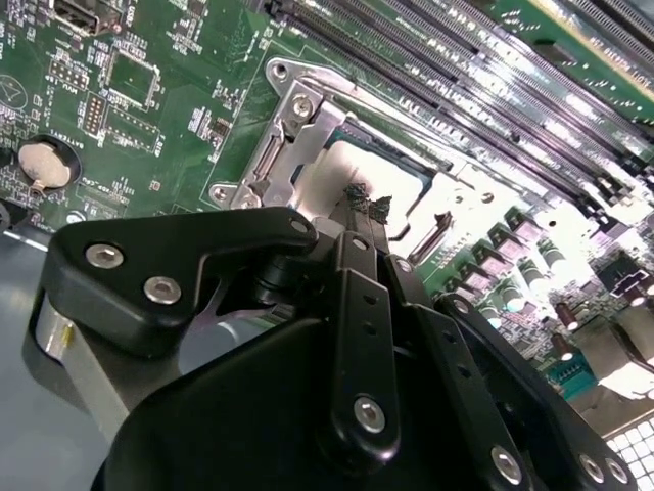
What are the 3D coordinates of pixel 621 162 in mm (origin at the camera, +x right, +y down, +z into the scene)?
(109, -30, 148)

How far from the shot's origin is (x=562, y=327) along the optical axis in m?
0.202

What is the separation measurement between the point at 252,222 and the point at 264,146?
0.189 feet

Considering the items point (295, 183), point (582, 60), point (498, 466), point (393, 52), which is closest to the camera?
point (498, 466)

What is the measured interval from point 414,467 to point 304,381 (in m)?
0.023

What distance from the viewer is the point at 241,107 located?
149mm

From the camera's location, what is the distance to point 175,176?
166 millimetres

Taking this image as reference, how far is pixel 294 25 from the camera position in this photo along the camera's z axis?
128mm

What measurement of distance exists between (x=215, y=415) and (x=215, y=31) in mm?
124

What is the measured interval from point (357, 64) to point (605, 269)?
14.3 centimetres

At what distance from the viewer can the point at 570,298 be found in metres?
0.190

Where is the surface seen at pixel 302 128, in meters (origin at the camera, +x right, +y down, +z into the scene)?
(-0.008, -0.041, 0.144)

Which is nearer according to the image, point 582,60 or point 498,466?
point 498,466

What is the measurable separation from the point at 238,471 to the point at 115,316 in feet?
0.105

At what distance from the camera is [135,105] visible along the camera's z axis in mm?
151

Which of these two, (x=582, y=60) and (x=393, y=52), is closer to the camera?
(x=582, y=60)

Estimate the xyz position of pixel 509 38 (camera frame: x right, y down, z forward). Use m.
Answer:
(0.058, -0.065, 0.127)

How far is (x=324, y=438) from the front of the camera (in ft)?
0.199

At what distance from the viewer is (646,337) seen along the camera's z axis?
0.178m

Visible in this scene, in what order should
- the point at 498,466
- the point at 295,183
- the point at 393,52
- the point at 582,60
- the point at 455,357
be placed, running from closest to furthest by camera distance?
the point at 498,466
the point at 455,357
the point at 582,60
the point at 393,52
the point at 295,183

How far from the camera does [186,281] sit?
0.248 ft

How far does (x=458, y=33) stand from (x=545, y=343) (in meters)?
0.161

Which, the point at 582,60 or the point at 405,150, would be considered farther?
the point at 405,150
